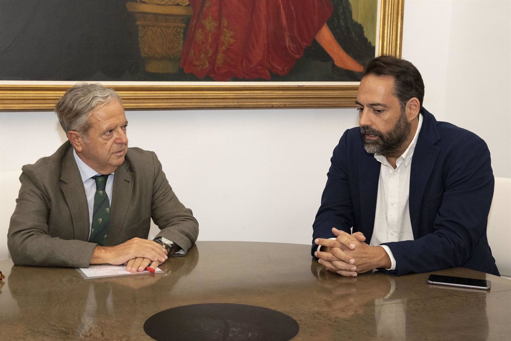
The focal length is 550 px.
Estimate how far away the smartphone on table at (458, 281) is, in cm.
195.2
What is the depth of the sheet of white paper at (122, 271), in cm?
208.4
